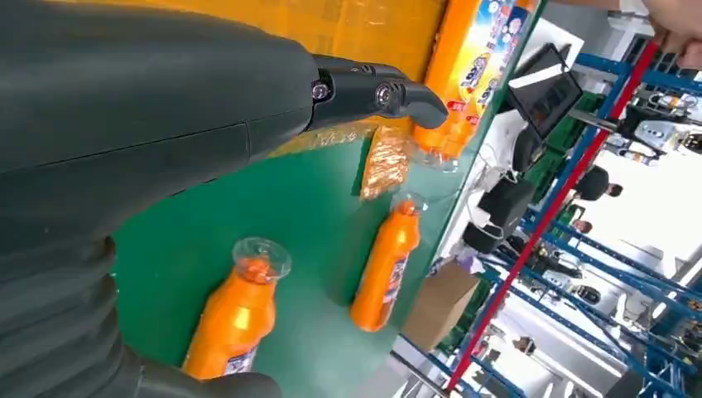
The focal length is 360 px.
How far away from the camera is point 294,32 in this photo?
0.30m

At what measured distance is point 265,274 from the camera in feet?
1.18

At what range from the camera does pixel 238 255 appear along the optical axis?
14.13 inches

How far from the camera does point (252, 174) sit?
0.35 m

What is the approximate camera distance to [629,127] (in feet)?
10.99

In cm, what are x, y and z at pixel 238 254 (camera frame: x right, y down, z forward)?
(-12.1, 5.4, 36.0)

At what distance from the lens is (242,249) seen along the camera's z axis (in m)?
0.36

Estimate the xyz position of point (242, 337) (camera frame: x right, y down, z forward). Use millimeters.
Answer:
(-116, 139, 360)

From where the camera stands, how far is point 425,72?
46.0 centimetres

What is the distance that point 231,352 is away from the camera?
363 mm

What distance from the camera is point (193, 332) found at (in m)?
0.39
